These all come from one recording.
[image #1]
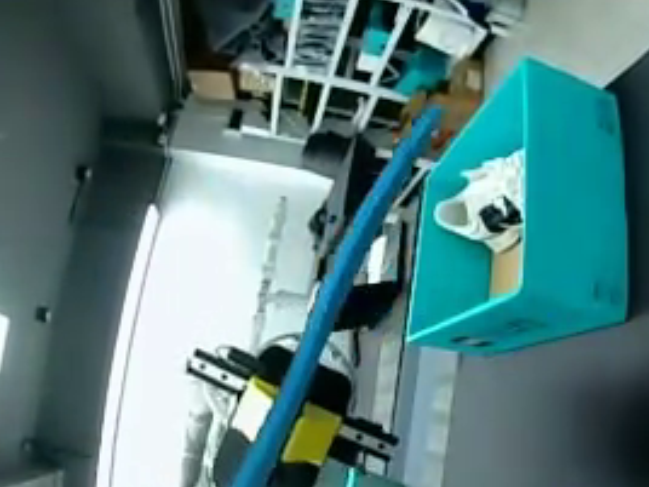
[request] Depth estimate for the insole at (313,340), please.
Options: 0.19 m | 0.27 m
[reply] 0.19 m
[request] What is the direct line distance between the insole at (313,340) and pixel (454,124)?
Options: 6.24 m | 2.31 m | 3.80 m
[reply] 3.80 m
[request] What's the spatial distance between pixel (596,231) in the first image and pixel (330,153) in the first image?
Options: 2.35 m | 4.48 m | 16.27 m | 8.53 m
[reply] 4.48 m
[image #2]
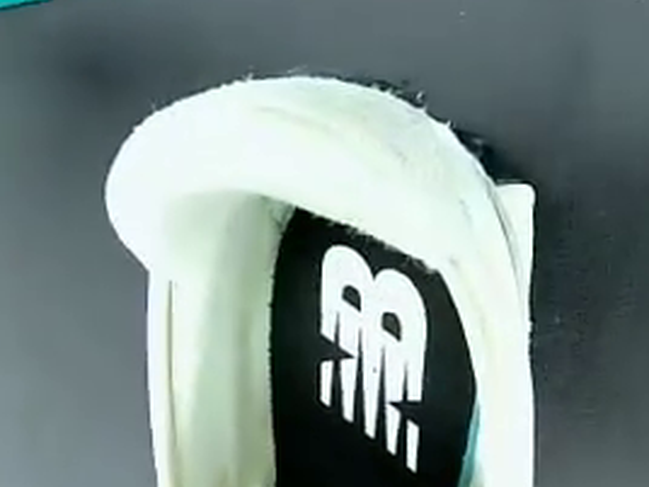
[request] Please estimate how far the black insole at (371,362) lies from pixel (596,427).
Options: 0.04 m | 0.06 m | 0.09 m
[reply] 0.09 m
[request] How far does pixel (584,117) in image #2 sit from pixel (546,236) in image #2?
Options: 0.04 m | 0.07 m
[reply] 0.04 m
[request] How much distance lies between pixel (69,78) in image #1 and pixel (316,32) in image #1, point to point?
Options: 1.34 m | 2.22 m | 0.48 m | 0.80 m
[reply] 2.22 m
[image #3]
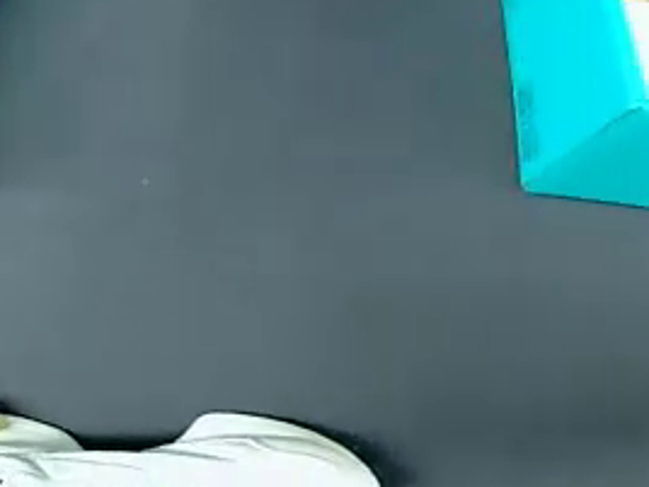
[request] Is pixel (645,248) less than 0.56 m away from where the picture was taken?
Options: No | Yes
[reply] Yes
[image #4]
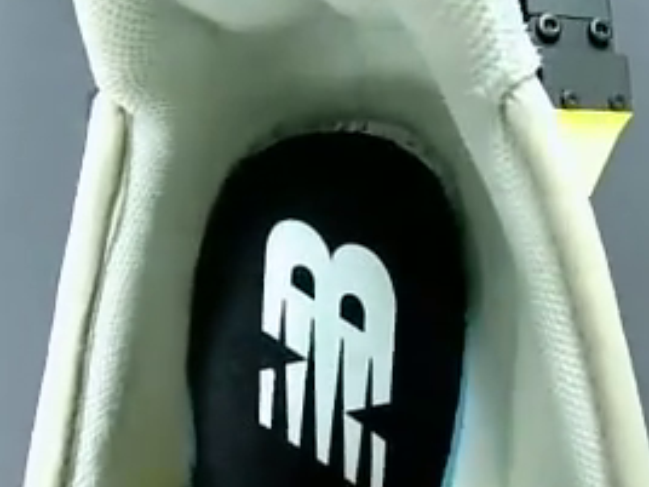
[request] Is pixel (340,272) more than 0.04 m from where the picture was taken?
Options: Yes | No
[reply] Yes
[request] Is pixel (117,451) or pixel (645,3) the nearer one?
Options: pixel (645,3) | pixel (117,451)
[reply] pixel (117,451)
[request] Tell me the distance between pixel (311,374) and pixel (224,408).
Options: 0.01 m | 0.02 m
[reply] 0.02 m
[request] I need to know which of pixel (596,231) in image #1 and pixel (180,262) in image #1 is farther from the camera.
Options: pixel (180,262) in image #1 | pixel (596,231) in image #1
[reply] pixel (180,262) in image #1
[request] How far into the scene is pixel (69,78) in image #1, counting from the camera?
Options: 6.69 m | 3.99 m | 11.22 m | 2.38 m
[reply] 3.99 m
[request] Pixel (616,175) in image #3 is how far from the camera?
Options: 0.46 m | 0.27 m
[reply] 0.27 m
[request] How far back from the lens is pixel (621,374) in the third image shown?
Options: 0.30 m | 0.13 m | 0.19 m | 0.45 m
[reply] 0.30 m
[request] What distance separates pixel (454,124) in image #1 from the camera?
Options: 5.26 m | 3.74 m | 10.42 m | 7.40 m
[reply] 3.74 m
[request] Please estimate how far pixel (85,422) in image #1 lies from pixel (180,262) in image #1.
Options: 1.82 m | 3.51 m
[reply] 1.82 m
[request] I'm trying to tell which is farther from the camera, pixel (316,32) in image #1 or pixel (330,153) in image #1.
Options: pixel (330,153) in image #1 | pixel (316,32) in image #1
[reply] pixel (330,153) in image #1
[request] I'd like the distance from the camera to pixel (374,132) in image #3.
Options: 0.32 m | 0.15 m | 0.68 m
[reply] 0.32 m
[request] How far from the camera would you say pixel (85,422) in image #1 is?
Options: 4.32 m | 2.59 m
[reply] 4.32 m
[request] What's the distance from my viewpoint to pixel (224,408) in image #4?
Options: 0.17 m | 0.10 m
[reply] 0.10 m
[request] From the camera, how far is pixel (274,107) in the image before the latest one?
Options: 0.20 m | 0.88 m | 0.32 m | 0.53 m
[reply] 0.32 m
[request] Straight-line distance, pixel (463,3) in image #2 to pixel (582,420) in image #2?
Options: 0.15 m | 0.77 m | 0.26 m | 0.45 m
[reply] 0.15 m
